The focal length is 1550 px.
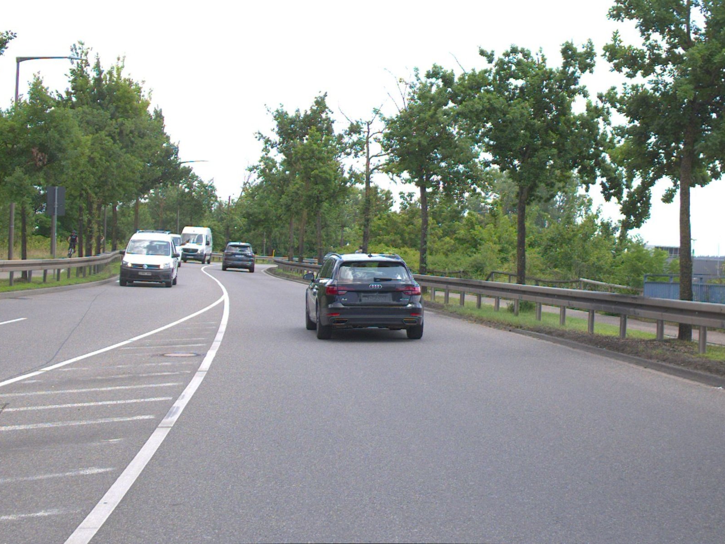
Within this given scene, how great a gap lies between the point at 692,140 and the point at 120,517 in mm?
16523

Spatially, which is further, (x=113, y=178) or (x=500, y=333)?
(x=113, y=178)

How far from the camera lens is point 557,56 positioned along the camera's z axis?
35973mm

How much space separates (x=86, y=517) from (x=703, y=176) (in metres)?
15.8

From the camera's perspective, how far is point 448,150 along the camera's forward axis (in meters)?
48.6

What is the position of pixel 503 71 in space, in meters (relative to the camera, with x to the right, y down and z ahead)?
(3.26, -4.62, 36.02)

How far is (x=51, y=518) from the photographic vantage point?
903 cm

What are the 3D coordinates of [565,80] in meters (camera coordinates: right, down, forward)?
(4.63, -4.34, 35.50)

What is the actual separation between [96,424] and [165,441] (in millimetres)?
1404

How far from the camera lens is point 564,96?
35.4 meters

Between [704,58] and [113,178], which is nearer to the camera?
[704,58]

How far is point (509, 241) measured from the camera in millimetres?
59981

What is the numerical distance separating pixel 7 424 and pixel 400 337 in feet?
45.3

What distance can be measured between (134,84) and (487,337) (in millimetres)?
45304

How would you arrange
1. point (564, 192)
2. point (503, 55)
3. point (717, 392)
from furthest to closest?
point (564, 192), point (503, 55), point (717, 392)

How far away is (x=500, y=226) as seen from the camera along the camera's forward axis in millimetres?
66696

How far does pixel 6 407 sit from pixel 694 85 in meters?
10.9

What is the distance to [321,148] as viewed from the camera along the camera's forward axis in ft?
232

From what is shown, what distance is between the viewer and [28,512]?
914 centimetres

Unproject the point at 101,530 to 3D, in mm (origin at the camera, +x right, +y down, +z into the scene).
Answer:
(-1443, 1422, 8592)

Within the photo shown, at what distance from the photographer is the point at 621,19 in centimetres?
2234

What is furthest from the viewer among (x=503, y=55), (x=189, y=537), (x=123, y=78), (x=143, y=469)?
(x=123, y=78)

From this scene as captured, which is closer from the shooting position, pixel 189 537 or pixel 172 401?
pixel 189 537
